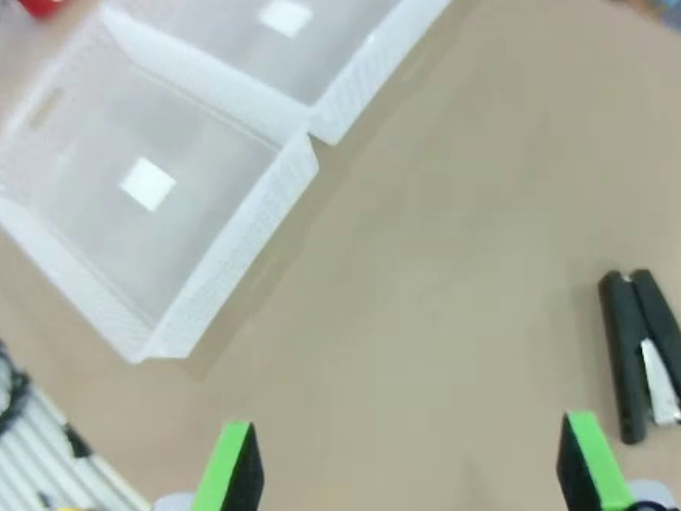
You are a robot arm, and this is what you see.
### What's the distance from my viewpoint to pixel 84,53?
The depth is 20 inches.

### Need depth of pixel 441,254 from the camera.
16 inches or so.

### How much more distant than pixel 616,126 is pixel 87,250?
4 inches more distance.

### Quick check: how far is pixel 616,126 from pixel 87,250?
My estimate is 19 inches.

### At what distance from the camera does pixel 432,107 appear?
The depth is 18 inches.

